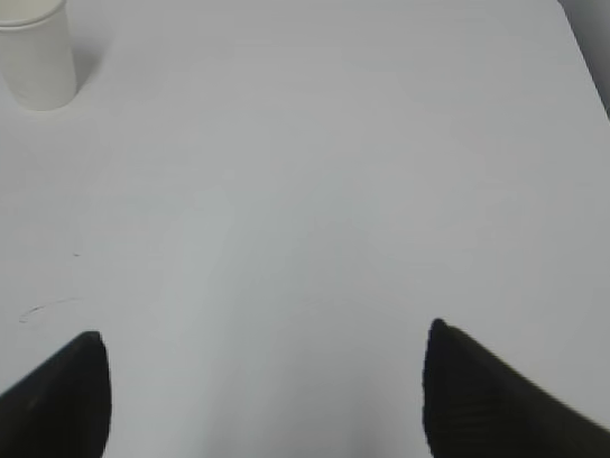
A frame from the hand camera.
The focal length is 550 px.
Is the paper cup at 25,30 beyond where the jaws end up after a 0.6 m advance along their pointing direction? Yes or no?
no
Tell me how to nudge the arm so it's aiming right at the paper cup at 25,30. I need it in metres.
left: 0.170 m, up: 0.051 m
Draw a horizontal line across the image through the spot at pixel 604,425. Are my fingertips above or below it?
above
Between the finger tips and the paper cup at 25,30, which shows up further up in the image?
the paper cup at 25,30
